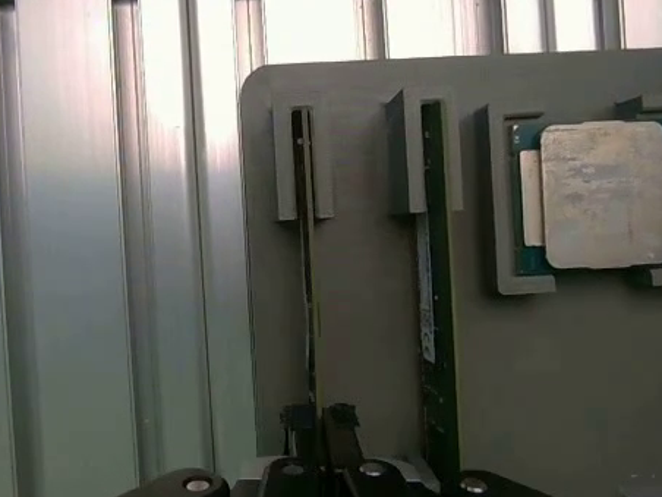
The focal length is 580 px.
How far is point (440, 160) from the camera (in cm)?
15.8
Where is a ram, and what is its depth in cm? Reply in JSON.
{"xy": [309, 279], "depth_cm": 16.8}
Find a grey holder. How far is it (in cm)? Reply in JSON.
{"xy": [544, 381], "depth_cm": 18.1}
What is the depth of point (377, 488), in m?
0.099
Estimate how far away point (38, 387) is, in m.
0.186
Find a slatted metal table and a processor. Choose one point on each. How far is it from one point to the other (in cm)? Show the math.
Slatted metal table: pixel (32, 279), depth ≈ 18.6 cm
Processor: pixel (602, 192), depth ≈ 16.8 cm
Offset across the image ≈ 17.7 cm
Depth offset = 18.6 - 16.8 = 1.8 cm
Straight-line distance = sqrt(offset across the image^2 + depth offset^2) = sqrt(17.7^2 + 1.8^2) = 17.8 cm
